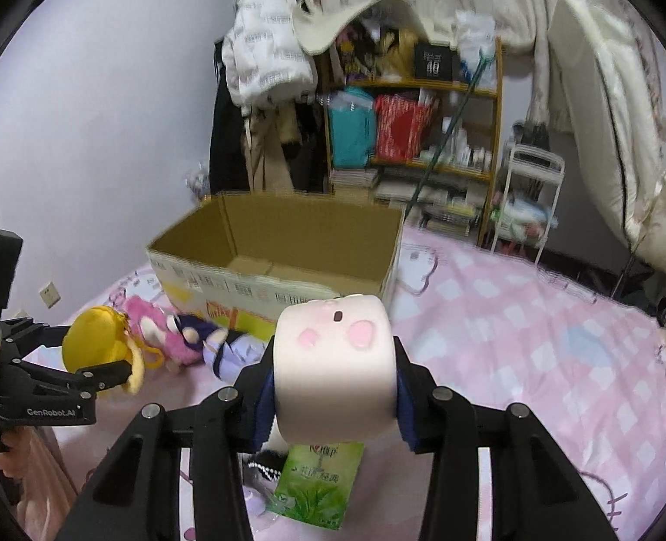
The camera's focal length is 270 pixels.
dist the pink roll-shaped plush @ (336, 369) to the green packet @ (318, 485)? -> approximately 123 millimetres
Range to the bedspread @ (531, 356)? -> approximately 229 millimetres
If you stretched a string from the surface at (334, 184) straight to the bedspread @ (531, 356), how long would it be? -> approximately 1021 millimetres
